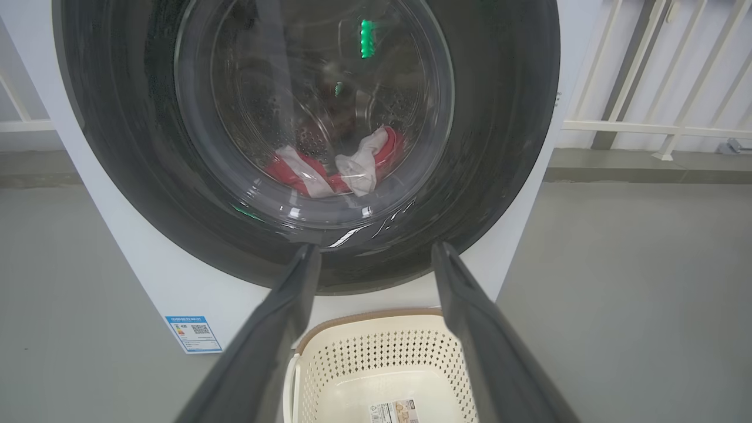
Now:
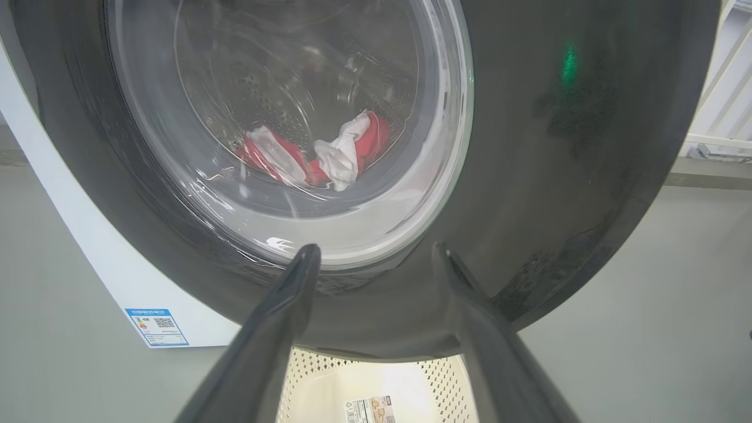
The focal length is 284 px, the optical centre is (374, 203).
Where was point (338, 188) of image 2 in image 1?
[358, 197]
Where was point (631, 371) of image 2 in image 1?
[661, 375]
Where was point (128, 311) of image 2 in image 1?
[168, 319]
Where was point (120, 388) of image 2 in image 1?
[160, 390]
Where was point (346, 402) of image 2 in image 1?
[371, 406]
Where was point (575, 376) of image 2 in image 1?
[602, 382]
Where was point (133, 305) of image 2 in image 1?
[173, 313]
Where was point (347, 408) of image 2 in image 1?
[372, 411]
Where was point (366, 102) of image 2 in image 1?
[382, 116]
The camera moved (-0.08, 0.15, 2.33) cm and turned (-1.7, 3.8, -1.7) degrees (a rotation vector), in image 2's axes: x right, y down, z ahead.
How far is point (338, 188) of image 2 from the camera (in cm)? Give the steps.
Same point in image 1: (358, 197)
Lens distortion: small
With the camera's turn undone = (358, 197) rotated by (1.7, -3.8, 1.7) degrees = (339, 188)
Parallax in x = 339 − 338 = 1 px, too small to triangulate
Estimated depth ≈ 42.4 cm
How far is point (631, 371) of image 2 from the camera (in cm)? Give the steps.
Same point in image 1: (661, 375)
Lens distortion: too large to triangulate
Estimated depth ≈ 54.4 cm
